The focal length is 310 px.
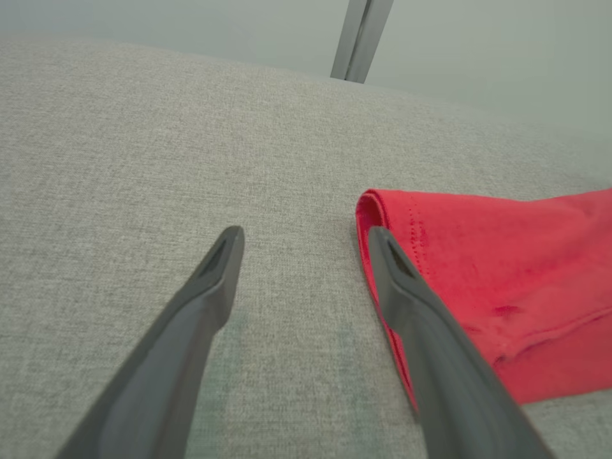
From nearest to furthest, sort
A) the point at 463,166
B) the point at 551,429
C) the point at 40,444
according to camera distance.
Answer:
the point at 40,444 < the point at 551,429 < the point at 463,166

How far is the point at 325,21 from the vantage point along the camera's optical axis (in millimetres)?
540

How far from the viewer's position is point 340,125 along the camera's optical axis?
0.251 m

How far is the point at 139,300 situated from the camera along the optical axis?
0.417 feet

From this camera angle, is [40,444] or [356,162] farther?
[356,162]

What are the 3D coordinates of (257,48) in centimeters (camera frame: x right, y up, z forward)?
(-8.9, 34.3, 56.0)

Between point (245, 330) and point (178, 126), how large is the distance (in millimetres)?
149

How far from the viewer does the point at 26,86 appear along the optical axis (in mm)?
206

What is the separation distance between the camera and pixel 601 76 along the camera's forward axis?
0.644 meters

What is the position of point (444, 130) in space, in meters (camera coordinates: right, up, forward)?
(0.130, 0.093, 0.285)

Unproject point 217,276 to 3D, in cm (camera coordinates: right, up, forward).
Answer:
(-2.3, -1.2, 8.1)

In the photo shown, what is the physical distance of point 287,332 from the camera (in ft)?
0.437

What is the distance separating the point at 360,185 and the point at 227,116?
0.367 feet

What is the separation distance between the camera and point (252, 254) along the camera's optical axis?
153mm

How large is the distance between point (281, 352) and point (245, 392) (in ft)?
0.066

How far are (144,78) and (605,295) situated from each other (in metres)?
0.341

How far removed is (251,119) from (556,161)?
286mm

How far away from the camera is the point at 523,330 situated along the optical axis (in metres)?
0.142

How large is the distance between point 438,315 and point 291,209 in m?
0.116

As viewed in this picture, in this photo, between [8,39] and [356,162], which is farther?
[8,39]

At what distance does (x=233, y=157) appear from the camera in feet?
0.640

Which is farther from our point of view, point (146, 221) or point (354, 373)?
point (146, 221)

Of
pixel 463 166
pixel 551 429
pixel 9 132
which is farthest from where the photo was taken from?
pixel 463 166
